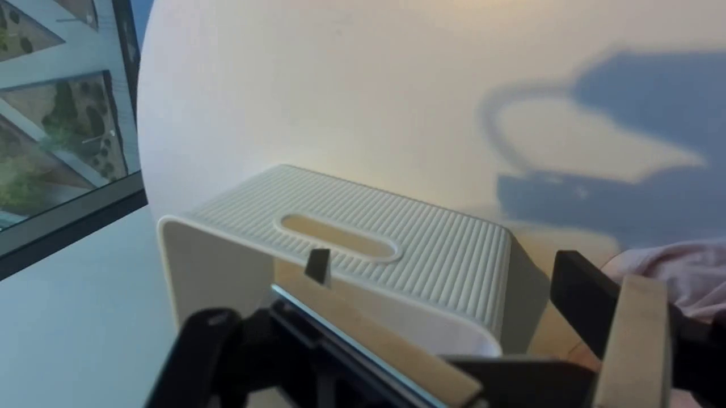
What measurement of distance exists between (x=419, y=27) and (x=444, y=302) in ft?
0.74

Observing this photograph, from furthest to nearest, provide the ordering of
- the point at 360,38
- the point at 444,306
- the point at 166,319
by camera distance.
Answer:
the point at 166,319
the point at 360,38
the point at 444,306

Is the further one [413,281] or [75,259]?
[75,259]

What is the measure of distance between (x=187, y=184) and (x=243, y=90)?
0.618 feet

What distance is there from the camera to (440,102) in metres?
0.37

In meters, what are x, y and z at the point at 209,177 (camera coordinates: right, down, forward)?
(-0.208, -0.038, 0.553)

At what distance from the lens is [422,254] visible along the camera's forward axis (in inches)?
13.40

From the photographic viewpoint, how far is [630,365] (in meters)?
0.08

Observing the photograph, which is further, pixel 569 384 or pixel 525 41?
pixel 525 41

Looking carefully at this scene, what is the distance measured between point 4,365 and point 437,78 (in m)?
1.25

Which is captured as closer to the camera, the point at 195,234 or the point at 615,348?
the point at 615,348

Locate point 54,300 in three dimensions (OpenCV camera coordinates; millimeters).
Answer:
(-898, 274, 1202)

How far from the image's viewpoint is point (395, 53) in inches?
14.53

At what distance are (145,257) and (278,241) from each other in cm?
125.3

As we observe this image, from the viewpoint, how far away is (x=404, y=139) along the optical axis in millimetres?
404

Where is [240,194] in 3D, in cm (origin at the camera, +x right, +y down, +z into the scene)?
(-12.3, -1.2, 41.1)

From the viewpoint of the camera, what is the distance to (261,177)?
1.475 feet

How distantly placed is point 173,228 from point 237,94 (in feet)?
0.58

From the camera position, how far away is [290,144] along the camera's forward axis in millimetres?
468

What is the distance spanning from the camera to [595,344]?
0.13m

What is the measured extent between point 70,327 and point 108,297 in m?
0.12

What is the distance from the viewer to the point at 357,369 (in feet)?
0.28

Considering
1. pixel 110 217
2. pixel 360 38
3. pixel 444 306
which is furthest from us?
pixel 110 217
